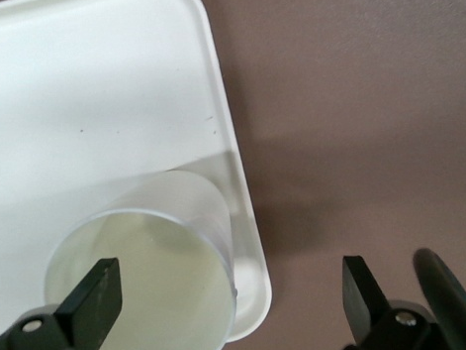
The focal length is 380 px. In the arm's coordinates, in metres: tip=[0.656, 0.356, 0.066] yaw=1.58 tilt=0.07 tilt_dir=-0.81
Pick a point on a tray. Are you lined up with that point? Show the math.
Tray: pixel (81, 89)
Where the gripper would land: (231, 263)
Error right in the picture ≈ -0.089 m
Error up in the picture ≈ 0.070 m
Picture right, in the arm's axes = (cos(yaw), sin(yaw)) = (cos(1.58), sin(1.58)) = (-0.009, 1.000)
Picture up, in the arm's axes = (-sin(yaw), cos(yaw)) = (-1.000, -0.009)
Move = error right × picture right + error up × picture up = -0.089 × (-0.009, 1.000) + 0.070 × (-1.000, -0.009) = (-0.069, -0.090) m
Goal = tip + move = (0.656, 0.356) + (-0.069, -0.090) = (0.587, 0.266) m
Length of the move = √((-0.069)² + (-0.090)²) = 0.113 m
Lined up (within 0.02 m)? 0.113 ≥ 0.02, so no
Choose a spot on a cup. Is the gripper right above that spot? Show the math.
Cup: pixel (180, 294)
Where the gripper would land: (231, 263)
Error right in the picture ≈ -0.025 m
Error up in the picture ≈ -0.023 m
Picture right, in the arm's axes = (cos(yaw), sin(yaw)) = (cos(1.58), sin(1.58)) = (-0.009, 1.000)
Picture up, in the arm's axes = (-sin(yaw), cos(yaw)) = (-1.000, -0.009)
Move = error right × picture right + error up × picture up = -0.025 × (-0.009, 1.000) + (-0.023) × (-1.000, -0.009) = (0.023, -0.025) m
Goal = tip + move = (0.656, 0.356) + (0.023, -0.025) = (0.679, 0.331) m
Length of the move = √(0.023² + (-0.025)²) = 0.034 m
Lined up (within 0.02 m)? 0.034 ≥ 0.02, so no
